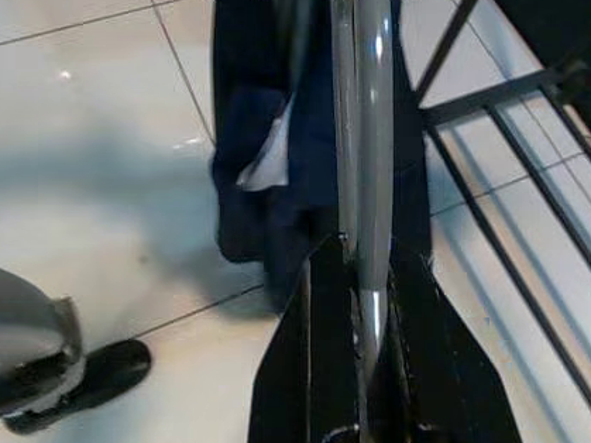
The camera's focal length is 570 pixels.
greater camera distance (point (447, 342), point (464, 267)) - Point (464, 267).
point (263, 419) distance from lens - 3 inches.
which farther point (419, 353) vs point (165, 337) - Point (165, 337).
Distance (point (263, 419), point (464, 267)) - 34 inches.
camera depth of point (268, 371) - 3 inches.
